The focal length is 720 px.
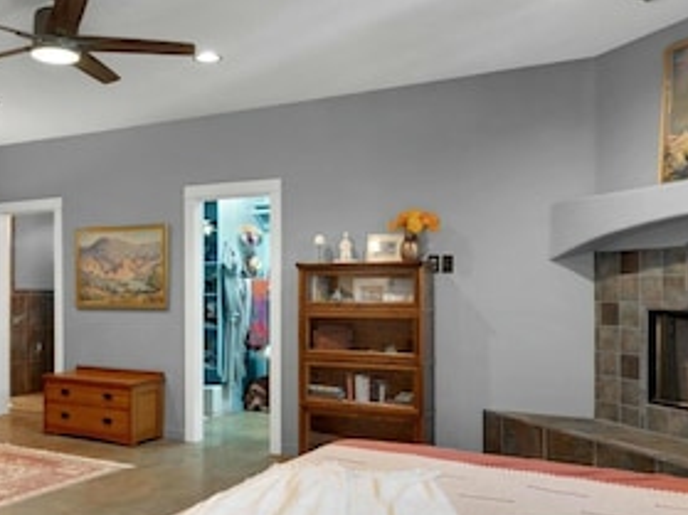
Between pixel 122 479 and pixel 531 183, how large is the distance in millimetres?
3311

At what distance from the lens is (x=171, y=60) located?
14.3 ft

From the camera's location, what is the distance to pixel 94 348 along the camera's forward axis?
6246 millimetres

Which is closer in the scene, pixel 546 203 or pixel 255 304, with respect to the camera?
pixel 546 203

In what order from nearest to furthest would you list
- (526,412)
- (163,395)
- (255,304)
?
(526,412), (163,395), (255,304)

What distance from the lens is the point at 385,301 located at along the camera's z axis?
16.9 ft

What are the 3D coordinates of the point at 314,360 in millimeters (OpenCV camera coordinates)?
(-241, 742, 5183)

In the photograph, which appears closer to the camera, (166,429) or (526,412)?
(526,412)

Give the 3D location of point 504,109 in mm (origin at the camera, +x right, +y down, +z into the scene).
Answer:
(982, -958, 5132)

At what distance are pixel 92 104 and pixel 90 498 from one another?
294 centimetres

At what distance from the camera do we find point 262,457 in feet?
17.9

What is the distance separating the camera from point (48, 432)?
5754mm

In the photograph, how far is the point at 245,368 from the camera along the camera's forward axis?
7854 millimetres

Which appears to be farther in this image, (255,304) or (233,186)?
(255,304)

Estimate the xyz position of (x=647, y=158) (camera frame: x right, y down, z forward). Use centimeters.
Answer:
(164, -54, 460)

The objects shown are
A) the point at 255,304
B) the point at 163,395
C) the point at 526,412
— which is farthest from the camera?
the point at 255,304

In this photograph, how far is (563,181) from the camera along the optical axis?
5005 millimetres

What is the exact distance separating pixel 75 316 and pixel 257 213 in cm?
244

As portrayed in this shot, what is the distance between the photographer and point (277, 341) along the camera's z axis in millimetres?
5609

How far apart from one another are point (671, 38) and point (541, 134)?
0.87 metres

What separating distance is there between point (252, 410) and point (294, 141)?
3.24 m

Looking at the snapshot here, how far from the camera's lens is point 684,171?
4.36 meters

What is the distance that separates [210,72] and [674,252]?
289 centimetres
